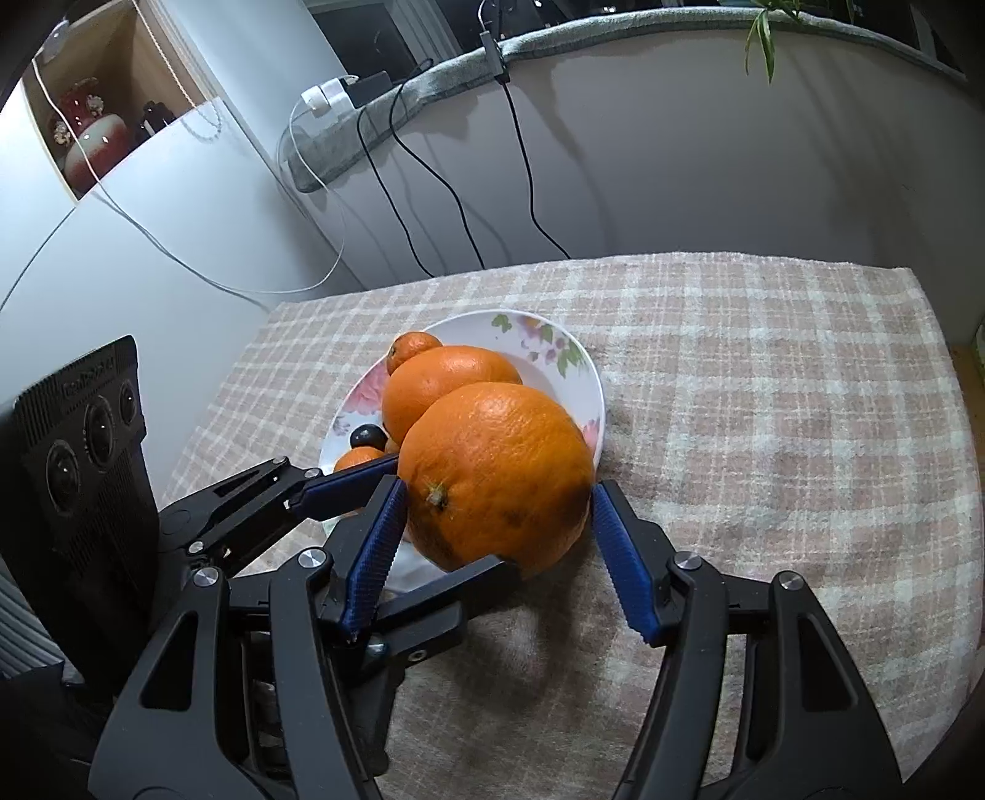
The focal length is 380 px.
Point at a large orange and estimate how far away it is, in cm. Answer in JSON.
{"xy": [497, 471], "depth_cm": 10.7}
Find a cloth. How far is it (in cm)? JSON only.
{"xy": [788, 420], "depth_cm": 15.4}
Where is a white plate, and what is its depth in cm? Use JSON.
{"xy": [552, 362], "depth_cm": 21.1}
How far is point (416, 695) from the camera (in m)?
0.14
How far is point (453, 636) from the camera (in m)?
0.08
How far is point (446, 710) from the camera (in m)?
0.13
